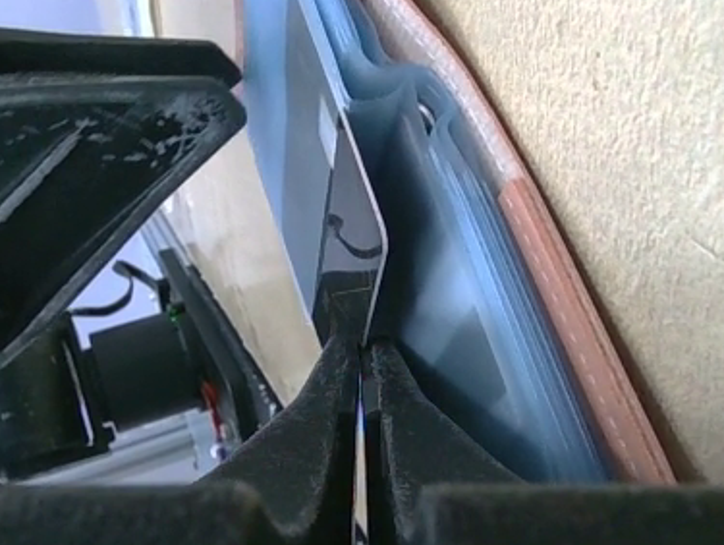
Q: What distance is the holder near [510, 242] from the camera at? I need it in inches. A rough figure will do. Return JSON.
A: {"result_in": 4}
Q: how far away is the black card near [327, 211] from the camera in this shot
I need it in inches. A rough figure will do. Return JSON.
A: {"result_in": 6}
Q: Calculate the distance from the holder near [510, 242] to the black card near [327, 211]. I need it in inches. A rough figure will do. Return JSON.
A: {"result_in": 2}
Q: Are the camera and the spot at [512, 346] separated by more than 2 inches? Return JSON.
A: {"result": true}
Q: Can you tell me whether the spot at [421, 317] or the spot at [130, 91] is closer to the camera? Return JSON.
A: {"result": "spot at [421, 317]"}
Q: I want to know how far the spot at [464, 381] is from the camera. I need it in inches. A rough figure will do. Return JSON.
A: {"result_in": 5}
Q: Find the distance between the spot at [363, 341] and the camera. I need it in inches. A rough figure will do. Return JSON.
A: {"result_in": 6}
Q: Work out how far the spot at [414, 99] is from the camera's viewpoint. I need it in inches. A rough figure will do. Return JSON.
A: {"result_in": 5}
